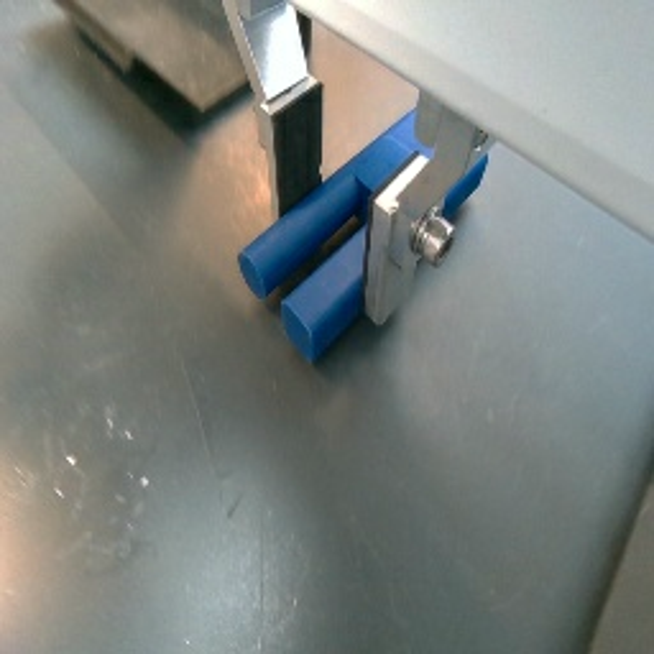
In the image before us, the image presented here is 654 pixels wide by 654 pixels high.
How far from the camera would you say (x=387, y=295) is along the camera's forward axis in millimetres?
138

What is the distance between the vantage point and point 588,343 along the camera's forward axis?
0.485 ft

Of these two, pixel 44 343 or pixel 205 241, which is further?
pixel 205 241

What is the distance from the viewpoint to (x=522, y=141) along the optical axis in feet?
0.21

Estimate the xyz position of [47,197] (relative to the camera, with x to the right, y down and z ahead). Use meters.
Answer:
(-0.117, -0.042, 0.170)

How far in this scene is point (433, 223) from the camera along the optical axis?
114mm

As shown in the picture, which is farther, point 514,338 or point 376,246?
point 514,338

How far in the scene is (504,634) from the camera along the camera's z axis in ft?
0.35

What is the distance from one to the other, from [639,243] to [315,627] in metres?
0.18

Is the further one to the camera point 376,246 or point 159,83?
point 159,83

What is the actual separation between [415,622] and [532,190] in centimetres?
15.1

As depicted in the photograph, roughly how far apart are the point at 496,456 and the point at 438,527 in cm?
2.8

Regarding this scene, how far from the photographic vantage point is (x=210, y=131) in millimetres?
193

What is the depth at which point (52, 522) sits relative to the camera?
115mm

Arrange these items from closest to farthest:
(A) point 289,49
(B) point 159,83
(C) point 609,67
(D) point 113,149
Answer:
1. (C) point 609,67
2. (A) point 289,49
3. (D) point 113,149
4. (B) point 159,83

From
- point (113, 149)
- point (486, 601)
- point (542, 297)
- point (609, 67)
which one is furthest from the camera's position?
point (113, 149)

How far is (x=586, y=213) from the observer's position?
0.585 feet

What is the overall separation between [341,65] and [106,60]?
129 mm

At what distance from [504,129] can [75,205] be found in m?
0.17

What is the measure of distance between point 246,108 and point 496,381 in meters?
0.15

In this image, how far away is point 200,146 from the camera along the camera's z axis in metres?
0.19

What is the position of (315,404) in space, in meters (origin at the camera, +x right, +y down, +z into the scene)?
(-0.001, 0.020, 0.134)

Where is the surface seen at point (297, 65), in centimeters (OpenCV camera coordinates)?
(-0.8, -6.9, 13.8)
